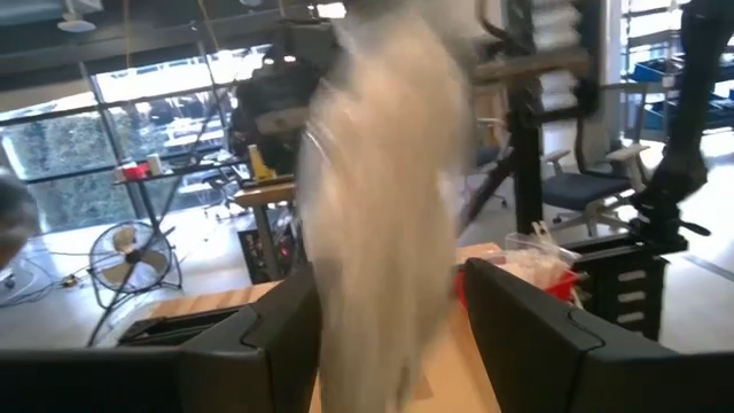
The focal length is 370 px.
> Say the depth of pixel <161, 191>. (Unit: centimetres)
423.9
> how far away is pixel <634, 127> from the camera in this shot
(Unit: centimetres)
240.2
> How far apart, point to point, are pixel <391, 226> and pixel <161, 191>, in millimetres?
4793
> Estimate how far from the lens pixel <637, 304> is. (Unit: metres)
0.658
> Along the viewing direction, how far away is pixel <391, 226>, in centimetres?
9.2
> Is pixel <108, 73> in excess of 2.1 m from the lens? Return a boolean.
True
